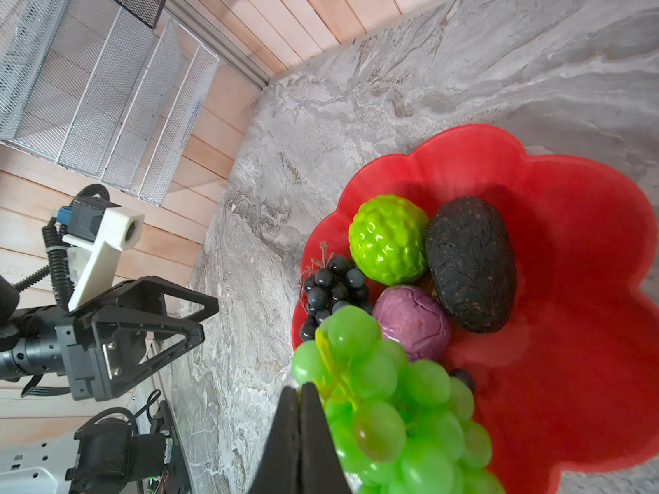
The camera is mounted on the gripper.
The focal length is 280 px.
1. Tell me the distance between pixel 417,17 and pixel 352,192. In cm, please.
26 centimeters
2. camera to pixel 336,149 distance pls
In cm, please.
41 centimeters
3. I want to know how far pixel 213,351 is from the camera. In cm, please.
48 centimeters
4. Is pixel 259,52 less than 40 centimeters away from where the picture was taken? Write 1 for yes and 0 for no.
0
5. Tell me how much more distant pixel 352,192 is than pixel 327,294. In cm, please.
5 centimeters
